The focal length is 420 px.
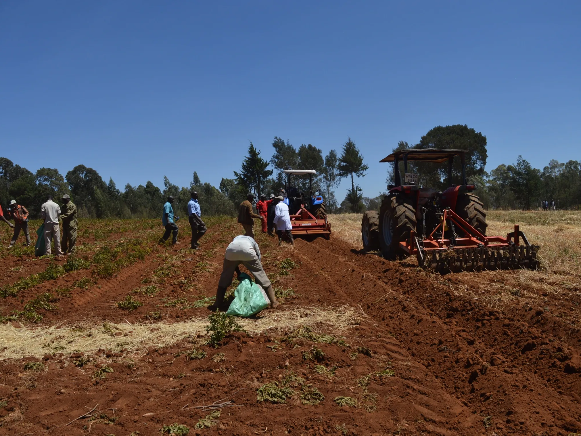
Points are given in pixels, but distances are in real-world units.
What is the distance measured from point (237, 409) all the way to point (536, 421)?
2151 mm

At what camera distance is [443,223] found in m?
8.00

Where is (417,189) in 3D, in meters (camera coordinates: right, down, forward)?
(2.60, -0.58, 8.65)

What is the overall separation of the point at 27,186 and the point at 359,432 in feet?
178

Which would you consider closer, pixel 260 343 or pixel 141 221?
pixel 260 343

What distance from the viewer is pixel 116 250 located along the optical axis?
11.4 m

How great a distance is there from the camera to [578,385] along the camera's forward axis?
3.41 meters

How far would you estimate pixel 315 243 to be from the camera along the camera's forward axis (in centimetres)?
1324

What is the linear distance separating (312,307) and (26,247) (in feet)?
38.0

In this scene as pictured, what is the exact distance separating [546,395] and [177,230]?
38.4 ft

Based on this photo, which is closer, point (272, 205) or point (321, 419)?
point (321, 419)

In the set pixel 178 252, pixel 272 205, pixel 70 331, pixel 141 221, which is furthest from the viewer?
pixel 141 221

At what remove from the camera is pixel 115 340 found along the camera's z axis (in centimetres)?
489

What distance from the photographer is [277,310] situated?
5.86 meters

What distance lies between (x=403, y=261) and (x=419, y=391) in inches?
203

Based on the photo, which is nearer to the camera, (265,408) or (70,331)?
(265,408)

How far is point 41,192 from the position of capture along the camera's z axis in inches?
1885

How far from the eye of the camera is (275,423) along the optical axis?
3006mm

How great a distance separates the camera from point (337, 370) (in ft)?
12.5

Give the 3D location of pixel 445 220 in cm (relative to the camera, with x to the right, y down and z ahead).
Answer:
(302, 5, 824)

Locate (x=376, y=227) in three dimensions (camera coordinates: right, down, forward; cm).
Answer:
(209, 22, 1028)

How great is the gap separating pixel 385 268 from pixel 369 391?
15.6 ft

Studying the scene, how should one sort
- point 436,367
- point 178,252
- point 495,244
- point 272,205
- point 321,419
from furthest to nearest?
point 272,205
point 178,252
point 495,244
point 436,367
point 321,419
